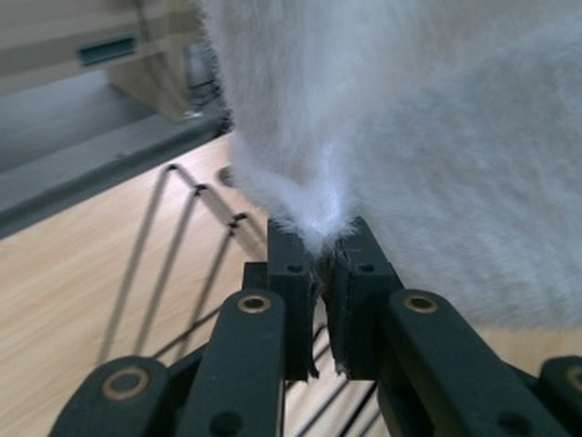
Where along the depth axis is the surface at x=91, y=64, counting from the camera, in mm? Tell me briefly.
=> Maybe 1288 mm.
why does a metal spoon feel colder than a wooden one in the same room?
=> metal conducts heat away from your hand faster than wood does.
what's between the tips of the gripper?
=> a bit of the fluffy white material
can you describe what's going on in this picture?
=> a black gripper is pinching the edge of a fuzzy, whitish piece of material above a light wood surface. there are some thin dark bent wires or rods behind the gripper. a blurry grey and beige object sits in the upper left.
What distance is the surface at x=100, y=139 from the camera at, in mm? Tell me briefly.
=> Roughly 1560 mm.
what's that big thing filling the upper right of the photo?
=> it's a soft, fluffy piece of white or pale grey material.
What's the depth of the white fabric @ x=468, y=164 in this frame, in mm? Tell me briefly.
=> Close to 110 mm.
